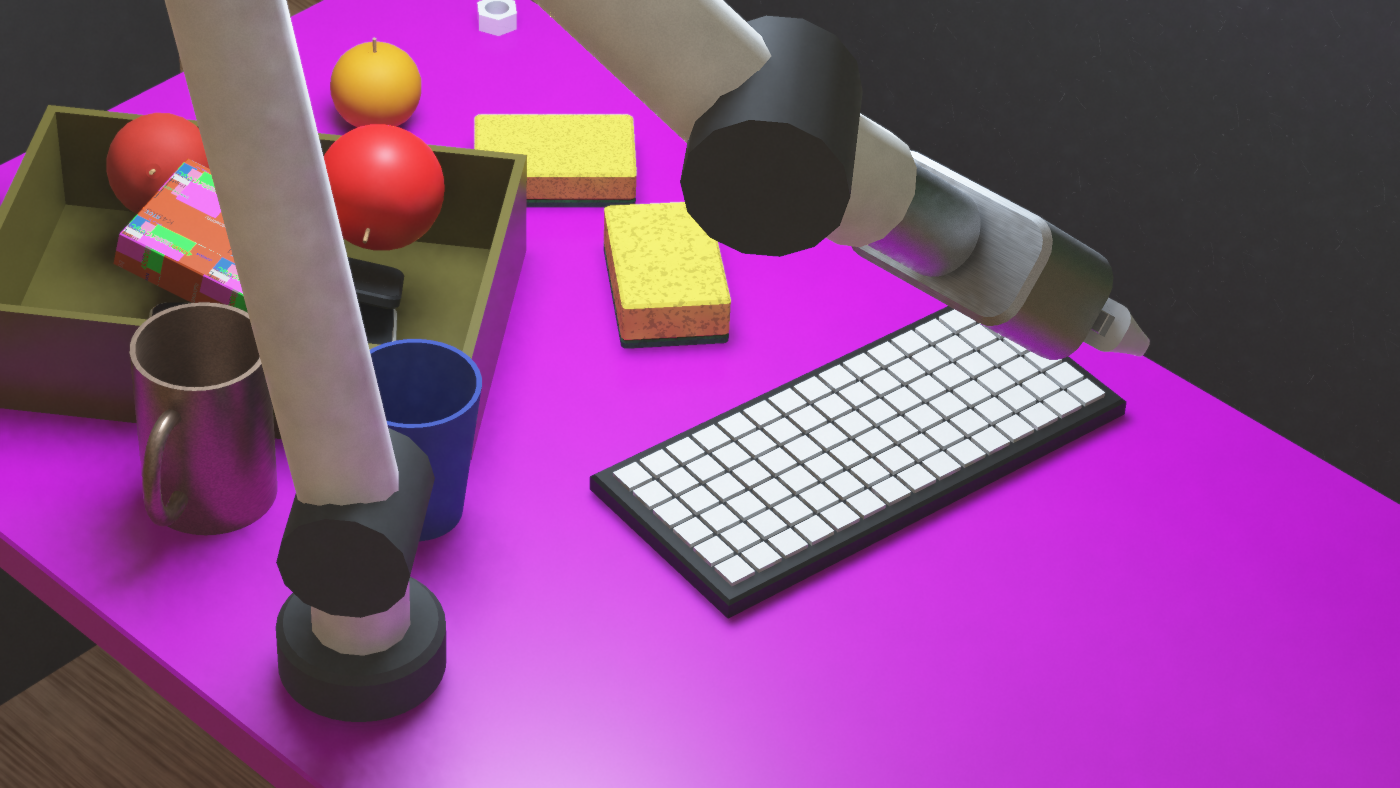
Let me know the depth of the mug at pixel <203, 428>.
A: 1.77 meters
B: 0.39 meters
C: 0.18 meters
D: 0.83 meters
Answer: A
Let me know the depth of the keyboard at pixel <849, 455>.
A: 1.12 meters
B: 1.87 meters
Answer: B
Let me know the depth of the sponge at pixel <567, 156>.
A: 2.06 meters
B: 3.06 meters
C: 6.76 meters
D: 4.55 meters
Answer: A
